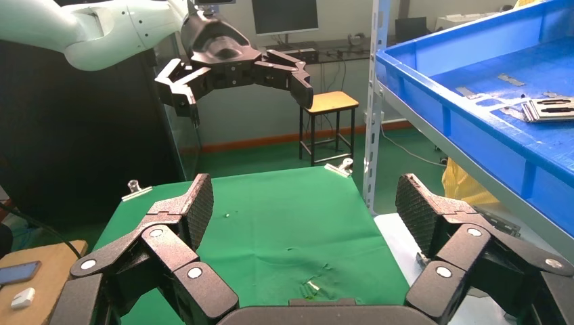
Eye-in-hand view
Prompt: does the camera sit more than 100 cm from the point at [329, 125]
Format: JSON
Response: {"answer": true}

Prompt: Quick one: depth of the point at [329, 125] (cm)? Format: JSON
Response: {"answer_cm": 268.3}

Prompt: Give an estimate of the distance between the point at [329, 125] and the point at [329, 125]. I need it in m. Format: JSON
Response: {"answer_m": 0.006}

